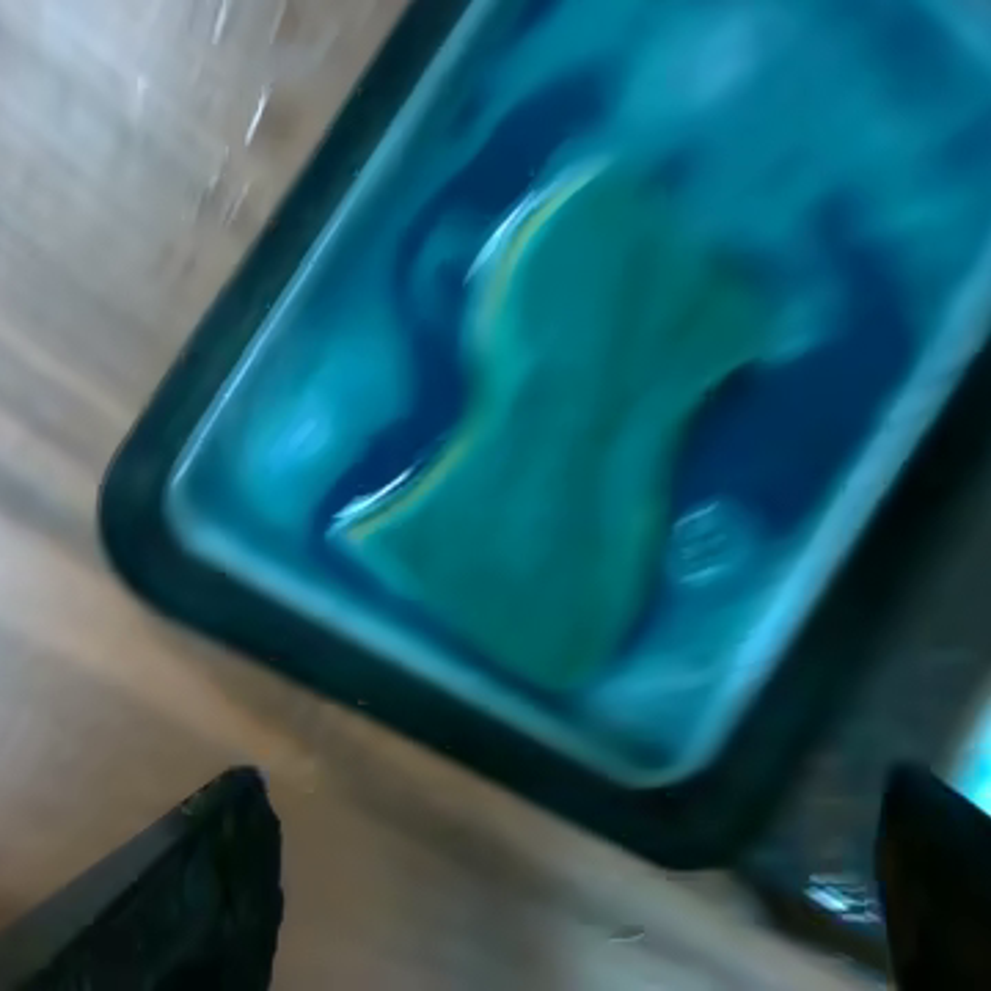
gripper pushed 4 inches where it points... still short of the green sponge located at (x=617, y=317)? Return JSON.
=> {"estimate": true}
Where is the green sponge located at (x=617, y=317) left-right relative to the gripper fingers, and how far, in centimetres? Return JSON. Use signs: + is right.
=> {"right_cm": 1.1}
